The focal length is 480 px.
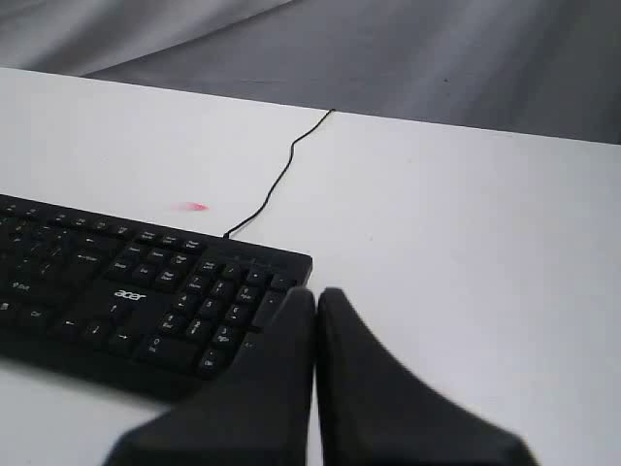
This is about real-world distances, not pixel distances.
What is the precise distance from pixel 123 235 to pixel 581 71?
1119 mm

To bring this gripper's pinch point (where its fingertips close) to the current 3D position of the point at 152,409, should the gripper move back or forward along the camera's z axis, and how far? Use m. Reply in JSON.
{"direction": "forward", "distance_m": 0.168}

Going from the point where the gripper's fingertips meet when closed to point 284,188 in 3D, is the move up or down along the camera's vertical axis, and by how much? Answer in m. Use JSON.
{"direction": "up", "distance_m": 0.060}

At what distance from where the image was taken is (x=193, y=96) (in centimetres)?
71.3

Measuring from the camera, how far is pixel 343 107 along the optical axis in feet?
4.145

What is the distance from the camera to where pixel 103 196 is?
474 mm

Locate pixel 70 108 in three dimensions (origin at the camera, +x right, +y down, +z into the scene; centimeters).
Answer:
(-32.4, -14.2, 65.3)

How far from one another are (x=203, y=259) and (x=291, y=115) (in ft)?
1.183

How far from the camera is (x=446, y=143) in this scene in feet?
2.031

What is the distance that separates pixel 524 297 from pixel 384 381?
355 millimetres

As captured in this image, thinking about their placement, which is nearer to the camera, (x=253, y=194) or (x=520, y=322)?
(x=520, y=322)

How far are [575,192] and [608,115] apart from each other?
77.9 centimetres

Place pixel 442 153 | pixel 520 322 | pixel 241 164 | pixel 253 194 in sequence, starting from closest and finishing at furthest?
1. pixel 520 322
2. pixel 253 194
3. pixel 241 164
4. pixel 442 153

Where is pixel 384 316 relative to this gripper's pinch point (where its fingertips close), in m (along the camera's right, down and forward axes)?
(0.055, 0.044, 0.241)

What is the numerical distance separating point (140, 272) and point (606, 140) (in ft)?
3.966

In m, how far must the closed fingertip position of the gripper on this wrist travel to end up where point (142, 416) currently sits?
0.210

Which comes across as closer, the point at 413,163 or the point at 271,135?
the point at 413,163

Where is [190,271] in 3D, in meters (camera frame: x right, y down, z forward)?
(-0.088, 0.043, 0.354)

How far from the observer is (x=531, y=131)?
120.8 centimetres

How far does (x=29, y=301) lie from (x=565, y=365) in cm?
36.7

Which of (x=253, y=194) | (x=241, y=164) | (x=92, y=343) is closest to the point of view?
(x=92, y=343)

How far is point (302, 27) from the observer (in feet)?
3.852

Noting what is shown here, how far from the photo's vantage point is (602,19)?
1053 mm

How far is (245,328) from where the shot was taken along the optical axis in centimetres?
31.2

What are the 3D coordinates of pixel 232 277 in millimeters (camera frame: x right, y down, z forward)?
(-56, 47, 349)

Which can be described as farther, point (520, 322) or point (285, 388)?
point (520, 322)

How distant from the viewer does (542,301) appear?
1.260ft
